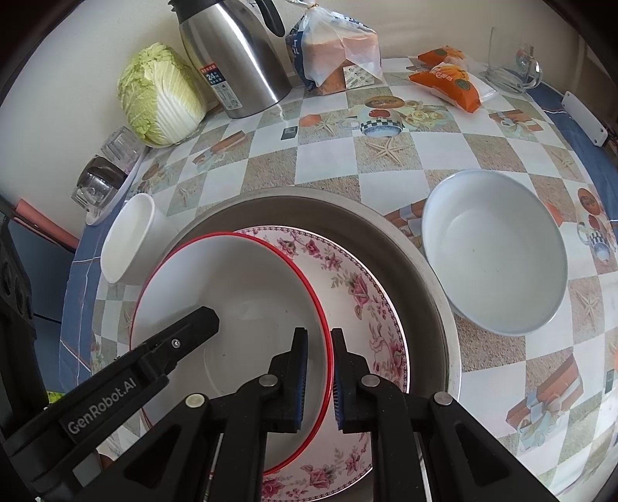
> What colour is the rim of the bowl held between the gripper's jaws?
The rim of the bowl is red.
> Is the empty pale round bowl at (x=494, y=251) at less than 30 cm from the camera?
Yes.
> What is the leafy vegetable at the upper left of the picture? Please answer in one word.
Cabbage
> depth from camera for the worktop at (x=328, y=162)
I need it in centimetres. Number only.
23.3
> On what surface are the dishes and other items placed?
They are on a table with a patterned, checkered covering.
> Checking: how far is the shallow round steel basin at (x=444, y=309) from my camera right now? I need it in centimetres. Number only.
10.4
